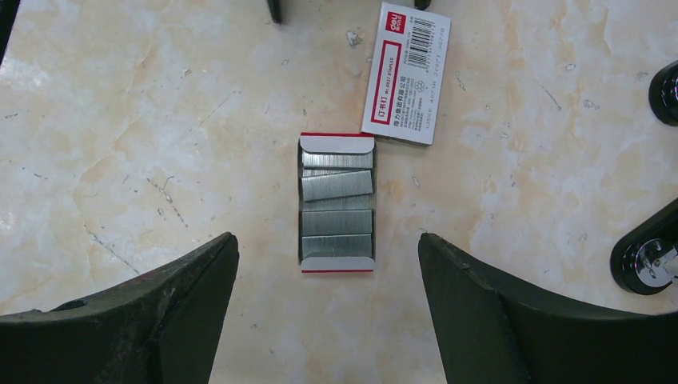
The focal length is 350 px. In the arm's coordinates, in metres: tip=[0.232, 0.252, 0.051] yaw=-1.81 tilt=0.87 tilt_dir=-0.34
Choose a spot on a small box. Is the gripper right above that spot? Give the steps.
Small box: at (412, 32)
Where the gripper would land: (323, 234)
Offset right in the picture ≈ 0.044 m
Offset up in the picture ≈ 0.105 m
Picture right, in the arm's axes = (cos(yaw), sin(yaw)) = (cos(-1.81), sin(-1.81)) = (-0.237, -0.972)
Picture up, in the arm's axes = (-sin(yaw), cos(yaw)) = (0.972, -0.237)
Move = offset right * picture right + offset up * picture up = 0.044 * (-0.237, -0.972) + 0.105 * (0.972, -0.237) = (0.092, -0.068) m
New position = tip + move = (0.232, 0.252) + (0.092, -0.068) = (0.324, 0.184) m
Distance to move = sqrt(0.092^2 + (-0.068)^2) = 0.114 m
Lined up (within 0.02 m)? 0.114 >= 0.02, so no
